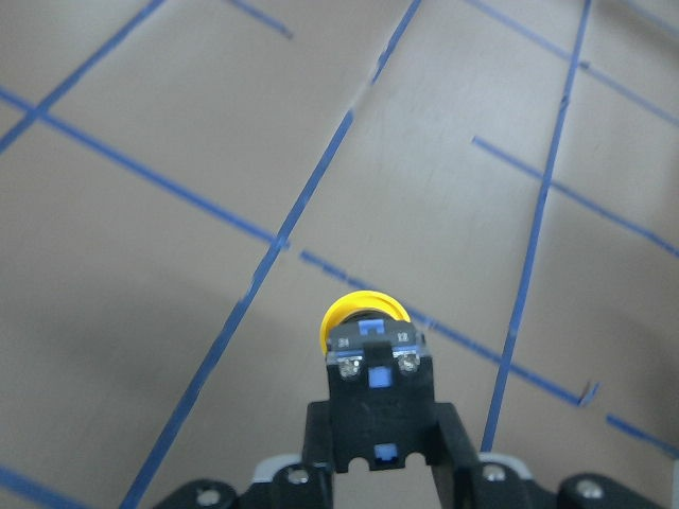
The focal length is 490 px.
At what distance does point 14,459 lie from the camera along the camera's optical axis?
12.68 inches

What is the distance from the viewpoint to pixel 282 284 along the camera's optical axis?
432 mm

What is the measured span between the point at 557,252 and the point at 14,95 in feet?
1.83

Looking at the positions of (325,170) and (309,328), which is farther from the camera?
(325,170)

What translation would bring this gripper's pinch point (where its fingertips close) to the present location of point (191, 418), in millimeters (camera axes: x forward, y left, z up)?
(204, 124, -62)

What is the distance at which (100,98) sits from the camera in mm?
459

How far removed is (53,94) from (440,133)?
15.65 inches

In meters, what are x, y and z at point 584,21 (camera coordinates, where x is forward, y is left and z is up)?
(0.775, -0.382, 0.371)

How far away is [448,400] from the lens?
43.1cm

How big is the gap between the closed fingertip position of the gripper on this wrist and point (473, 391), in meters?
0.31

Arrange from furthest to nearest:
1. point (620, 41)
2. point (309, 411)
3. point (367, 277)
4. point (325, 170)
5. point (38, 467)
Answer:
point (620, 41) > point (325, 170) > point (367, 277) > point (38, 467) > point (309, 411)

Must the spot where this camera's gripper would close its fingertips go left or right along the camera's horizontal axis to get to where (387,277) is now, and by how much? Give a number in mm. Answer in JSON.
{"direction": "right", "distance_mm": 31}

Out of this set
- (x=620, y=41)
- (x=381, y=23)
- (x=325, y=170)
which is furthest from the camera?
(x=620, y=41)

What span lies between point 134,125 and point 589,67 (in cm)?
63.7

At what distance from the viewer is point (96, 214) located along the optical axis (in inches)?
16.14

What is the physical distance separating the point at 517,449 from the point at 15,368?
0.40 metres

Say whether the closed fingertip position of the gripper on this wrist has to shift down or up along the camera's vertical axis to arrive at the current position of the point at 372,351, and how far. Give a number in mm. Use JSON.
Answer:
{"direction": "up", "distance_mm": 30}

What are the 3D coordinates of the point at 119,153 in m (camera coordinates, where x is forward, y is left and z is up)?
(0.441, 0.200, 0.093)

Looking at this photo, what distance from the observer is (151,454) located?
0.35 m

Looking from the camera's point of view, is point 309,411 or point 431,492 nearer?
point 309,411

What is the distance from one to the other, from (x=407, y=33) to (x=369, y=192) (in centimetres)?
26.3

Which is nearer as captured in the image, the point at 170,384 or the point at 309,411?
the point at 309,411

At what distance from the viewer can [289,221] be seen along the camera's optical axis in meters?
0.46

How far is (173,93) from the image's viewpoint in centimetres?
48.5

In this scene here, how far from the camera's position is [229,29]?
0.54 m

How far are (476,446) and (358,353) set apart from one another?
1.080ft

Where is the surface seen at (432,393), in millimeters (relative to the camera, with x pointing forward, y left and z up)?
(139, -25, -39)
